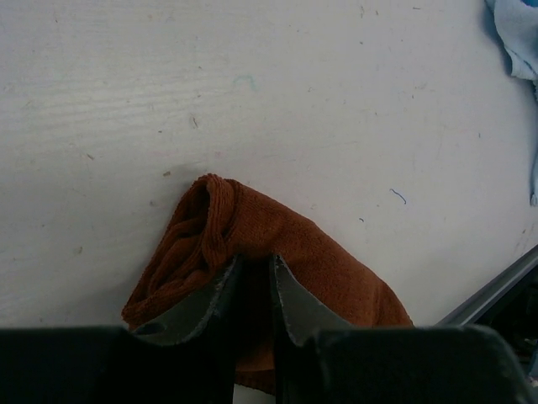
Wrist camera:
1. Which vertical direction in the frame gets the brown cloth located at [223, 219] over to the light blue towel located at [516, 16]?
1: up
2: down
1
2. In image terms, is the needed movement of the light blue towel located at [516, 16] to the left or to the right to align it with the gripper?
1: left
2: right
1
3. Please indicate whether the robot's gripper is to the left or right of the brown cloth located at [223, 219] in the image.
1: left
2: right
2
